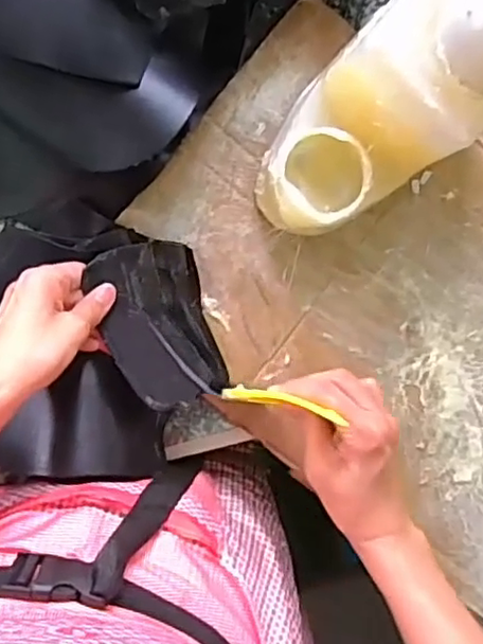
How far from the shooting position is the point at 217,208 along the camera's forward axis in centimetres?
52.2

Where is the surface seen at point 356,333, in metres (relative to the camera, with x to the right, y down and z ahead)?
(0.094, 0.009, 0.545)

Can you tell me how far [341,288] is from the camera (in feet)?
1.767

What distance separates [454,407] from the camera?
560mm

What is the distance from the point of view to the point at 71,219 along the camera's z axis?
1.651ft

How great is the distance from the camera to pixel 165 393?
1.639ft

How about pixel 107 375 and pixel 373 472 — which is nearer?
pixel 373 472

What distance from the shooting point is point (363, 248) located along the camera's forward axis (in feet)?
1.777

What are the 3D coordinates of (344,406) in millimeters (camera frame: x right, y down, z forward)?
(70, 56, 453)

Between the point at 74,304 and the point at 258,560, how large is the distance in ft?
0.732

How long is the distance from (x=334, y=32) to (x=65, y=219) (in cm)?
26.9

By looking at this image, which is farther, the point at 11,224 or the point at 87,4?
the point at 11,224

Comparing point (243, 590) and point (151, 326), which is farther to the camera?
point (151, 326)

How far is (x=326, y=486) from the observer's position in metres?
0.471

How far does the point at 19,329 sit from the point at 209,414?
17.9 cm

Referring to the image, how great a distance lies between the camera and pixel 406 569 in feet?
1.503

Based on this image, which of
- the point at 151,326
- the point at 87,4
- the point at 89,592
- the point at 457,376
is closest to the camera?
the point at 89,592

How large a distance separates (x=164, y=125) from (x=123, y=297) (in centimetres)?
13.1

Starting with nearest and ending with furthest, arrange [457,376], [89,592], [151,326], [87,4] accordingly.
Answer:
[89,592]
[87,4]
[151,326]
[457,376]

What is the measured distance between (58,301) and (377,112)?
260 millimetres

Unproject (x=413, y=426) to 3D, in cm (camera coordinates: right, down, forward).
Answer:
(14.1, 8.5, 55.2)

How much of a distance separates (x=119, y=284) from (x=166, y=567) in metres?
0.198

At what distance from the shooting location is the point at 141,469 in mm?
501
